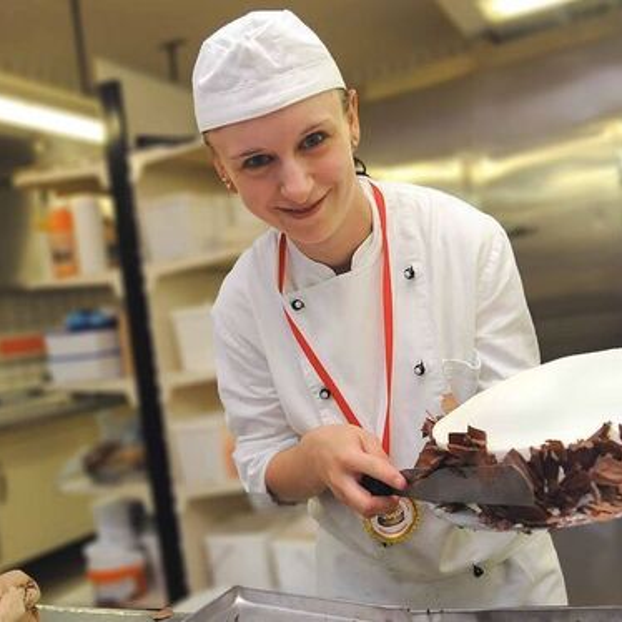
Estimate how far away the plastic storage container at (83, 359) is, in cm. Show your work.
Endpoints: (46, 356), (120, 356)
Actual size ≈ 23.1 cm
Size in pixels = 120 - 46 = 74 px
Focal length ≈ 810 px
Distance = focal length * actual size / size in pixels = 810 * 23.1 / 74 = 252.9 cm
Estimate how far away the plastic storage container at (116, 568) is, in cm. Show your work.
Endpoints: (114, 543), (114, 605)
Actual size ≈ 19.2 cm
Size in pixels = 605 - 543 = 62 px
Distance = focal length * actual size / size in pixels = 810 * 19.2 / 62 = 250.8 cm
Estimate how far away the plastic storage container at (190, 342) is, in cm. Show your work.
Endpoints: (191, 306), (195, 372)
Actual size ≈ 19.5 cm
Size in pixels = sqrt((195 - 191)^2 + (372 - 306)^2) = 66 px
Distance = focal length * actual size / size in pixels = 810 * 19.5 / 66 = 239.3 cm
